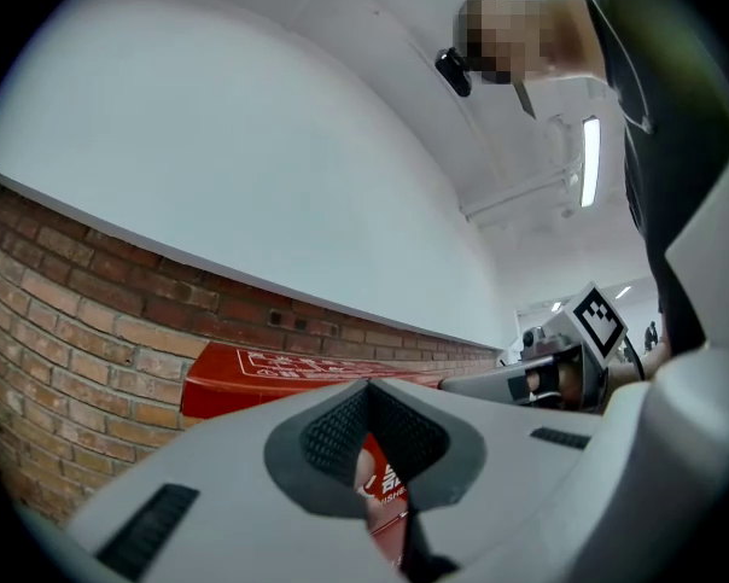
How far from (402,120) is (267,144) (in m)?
1.463

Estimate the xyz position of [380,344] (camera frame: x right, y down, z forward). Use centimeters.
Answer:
(6.7, 22.2, 74.1)

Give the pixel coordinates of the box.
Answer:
(290, 382)

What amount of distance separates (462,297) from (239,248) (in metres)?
1.279

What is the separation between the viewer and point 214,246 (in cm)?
28.4

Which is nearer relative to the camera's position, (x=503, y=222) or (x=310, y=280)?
(x=310, y=280)

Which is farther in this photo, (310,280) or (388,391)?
(310,280)

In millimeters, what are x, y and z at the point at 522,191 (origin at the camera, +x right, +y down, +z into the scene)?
(1609, -1025, 1357)

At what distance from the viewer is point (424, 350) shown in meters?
0.962

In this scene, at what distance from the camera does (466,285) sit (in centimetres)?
129.9

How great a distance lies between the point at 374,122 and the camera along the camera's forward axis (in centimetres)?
81.8

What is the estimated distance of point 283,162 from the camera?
16.08 inches

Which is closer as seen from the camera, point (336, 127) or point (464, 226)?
point (336, 127)

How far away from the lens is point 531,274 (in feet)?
8.354

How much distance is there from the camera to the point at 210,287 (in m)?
0.373

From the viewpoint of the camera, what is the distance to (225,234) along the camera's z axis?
30.1cm

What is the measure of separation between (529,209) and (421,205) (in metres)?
2.403

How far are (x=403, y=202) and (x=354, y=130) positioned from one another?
1.338 feet
